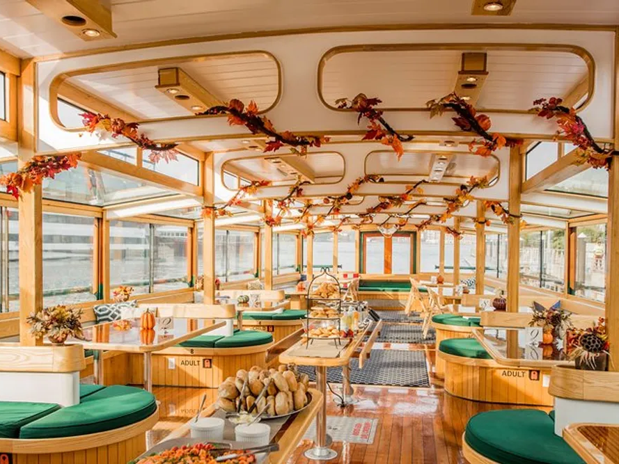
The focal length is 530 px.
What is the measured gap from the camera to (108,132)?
3709 mm

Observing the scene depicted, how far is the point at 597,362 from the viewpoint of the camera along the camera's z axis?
10.3 feet

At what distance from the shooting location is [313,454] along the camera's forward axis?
15.0ft

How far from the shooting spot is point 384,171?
9.00 meters

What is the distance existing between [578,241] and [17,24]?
29.0 feet

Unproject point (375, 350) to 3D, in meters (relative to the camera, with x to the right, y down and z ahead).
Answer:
(1.18, 2.11, 9.47)

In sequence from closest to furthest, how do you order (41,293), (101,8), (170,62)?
(101,8), (170,62), (41,293)

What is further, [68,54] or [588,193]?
[588,193]

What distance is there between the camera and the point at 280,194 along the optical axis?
7649 mm

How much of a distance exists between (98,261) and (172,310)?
1567mm

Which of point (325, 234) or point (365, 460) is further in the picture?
point (325, 234)

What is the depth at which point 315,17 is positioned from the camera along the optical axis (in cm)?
302

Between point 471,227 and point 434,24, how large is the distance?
13041 millimetres

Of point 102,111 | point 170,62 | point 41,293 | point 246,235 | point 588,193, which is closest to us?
point 170,62

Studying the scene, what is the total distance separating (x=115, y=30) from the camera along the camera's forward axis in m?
3.21

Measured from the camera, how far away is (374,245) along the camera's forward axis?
57.5 feet

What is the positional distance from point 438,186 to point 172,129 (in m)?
5.17

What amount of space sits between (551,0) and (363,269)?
49.2ft

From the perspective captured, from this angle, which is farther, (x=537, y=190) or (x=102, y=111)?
(x=537, y=190)

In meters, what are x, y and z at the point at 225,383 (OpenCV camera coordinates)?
(-0.43, 0.78, 2.75)

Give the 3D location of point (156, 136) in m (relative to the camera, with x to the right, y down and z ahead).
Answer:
(-1.05, -0.65, 3.66)

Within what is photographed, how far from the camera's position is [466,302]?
350 inches

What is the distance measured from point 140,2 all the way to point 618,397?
11.2 feet
